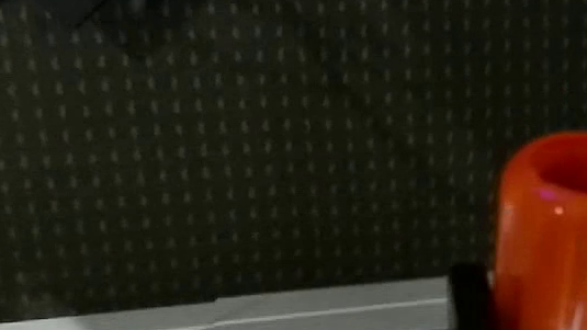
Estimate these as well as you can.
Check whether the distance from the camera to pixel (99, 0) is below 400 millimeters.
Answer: no
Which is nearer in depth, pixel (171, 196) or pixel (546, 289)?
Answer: pixel (546, 289)
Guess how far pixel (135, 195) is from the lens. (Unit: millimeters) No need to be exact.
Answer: around 1034 millimeters
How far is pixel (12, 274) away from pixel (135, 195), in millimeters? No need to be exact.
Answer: around 175 millimeters
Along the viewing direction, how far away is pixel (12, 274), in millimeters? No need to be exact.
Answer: around 1037 millimeters
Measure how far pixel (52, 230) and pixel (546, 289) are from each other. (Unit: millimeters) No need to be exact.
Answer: around 962 millimeters
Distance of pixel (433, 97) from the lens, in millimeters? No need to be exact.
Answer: around 1035 millimeters
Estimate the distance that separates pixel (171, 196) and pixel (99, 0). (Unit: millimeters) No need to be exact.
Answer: around 245 millimeters
